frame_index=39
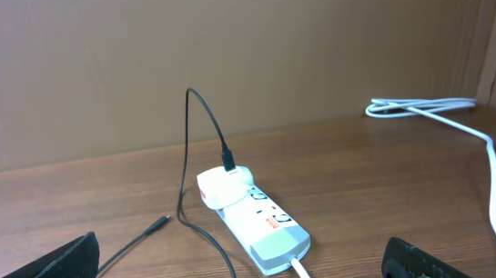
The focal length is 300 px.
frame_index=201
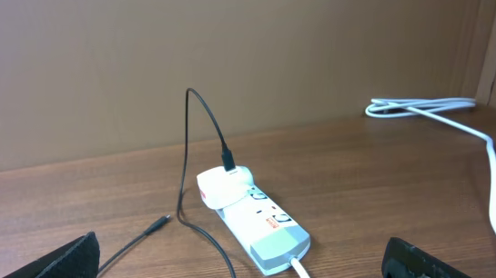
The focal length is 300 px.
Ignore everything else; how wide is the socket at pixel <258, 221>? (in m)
0.065 meters.

